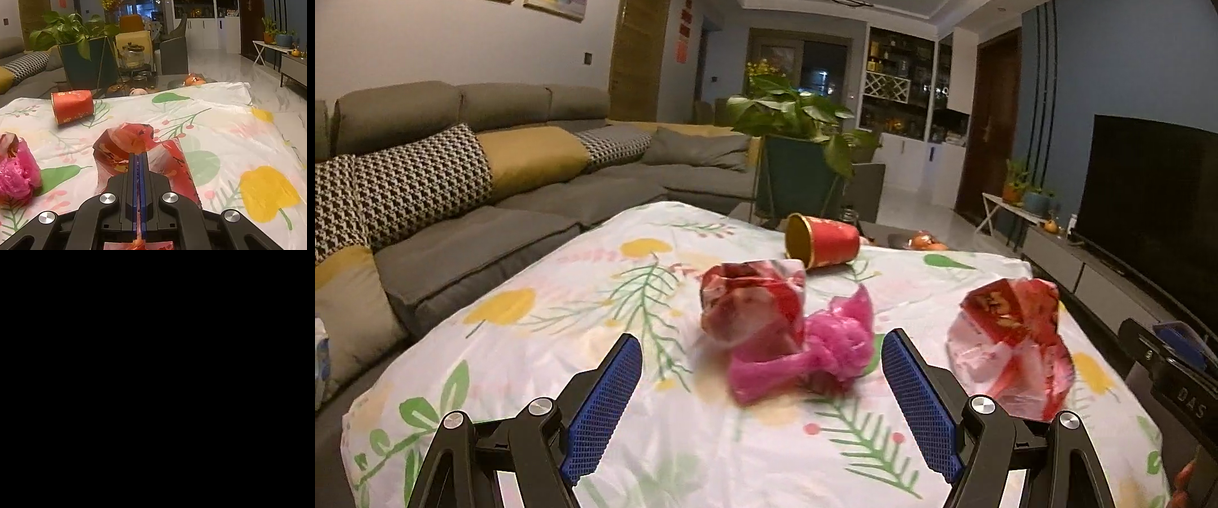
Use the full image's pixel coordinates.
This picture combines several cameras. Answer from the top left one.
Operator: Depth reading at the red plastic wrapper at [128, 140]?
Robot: About 146 mm
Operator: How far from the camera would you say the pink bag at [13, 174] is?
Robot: About 181 mm
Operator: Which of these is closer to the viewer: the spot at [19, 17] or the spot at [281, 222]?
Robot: The spot at [281, 222]
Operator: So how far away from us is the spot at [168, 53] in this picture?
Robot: About 1948 mm
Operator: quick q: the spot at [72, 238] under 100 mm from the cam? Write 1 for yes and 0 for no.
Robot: 1
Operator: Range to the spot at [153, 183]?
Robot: About 94 mm
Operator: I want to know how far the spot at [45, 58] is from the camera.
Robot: About 1900 mm
